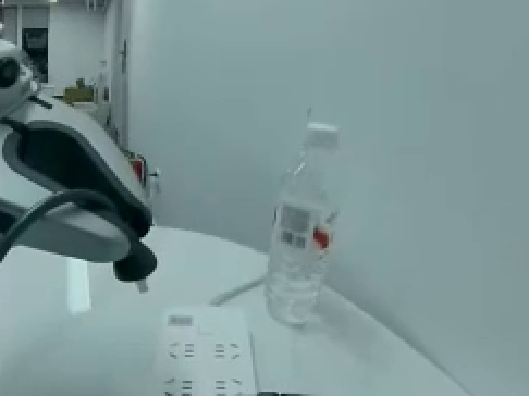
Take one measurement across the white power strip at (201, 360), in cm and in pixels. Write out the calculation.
Actual size ≈ 9.0 cm
Edge pixels: (157, 360), (253, 360)
Size in the image = 253 - 157 = 96 px
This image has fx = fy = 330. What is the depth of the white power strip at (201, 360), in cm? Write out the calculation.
Depth = focal length · actual size / size in the image = 330 · 9.0 / 96 = 30.9 cm
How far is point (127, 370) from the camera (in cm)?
29.2
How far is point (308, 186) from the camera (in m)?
0.314
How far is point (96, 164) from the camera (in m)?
0.180
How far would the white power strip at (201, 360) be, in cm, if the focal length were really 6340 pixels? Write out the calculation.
Depth = focal length · actual size / size in the image = 6340 · 9.0 / 96 = 594.4 cm
